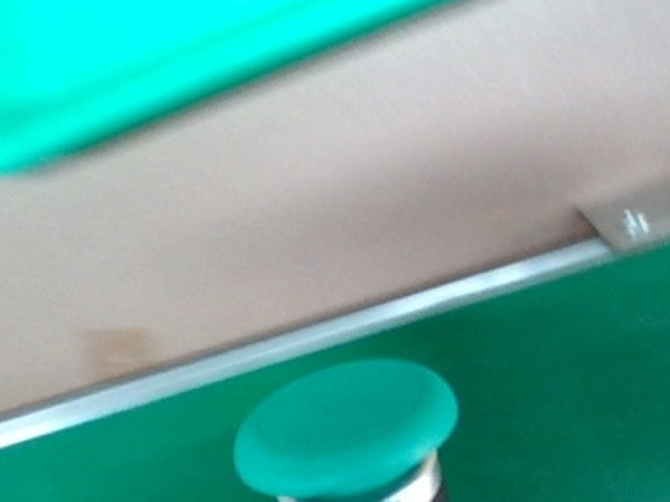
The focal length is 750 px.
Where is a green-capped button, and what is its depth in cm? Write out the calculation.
Location: (343, 429)
Edge pixels: (235, 444), (454, 417)
Size in pixels = √((454 − 235)² + (444 − 417)²) = 221 px
Real size ≈ 4.2 cm
Distance from the camera = focal length × real size ÷ size in pixels = 750 × 4.2 ÷ 221 = 14.3 cm
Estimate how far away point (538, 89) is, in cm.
25.9
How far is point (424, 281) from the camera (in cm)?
28.1
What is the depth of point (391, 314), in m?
0.217
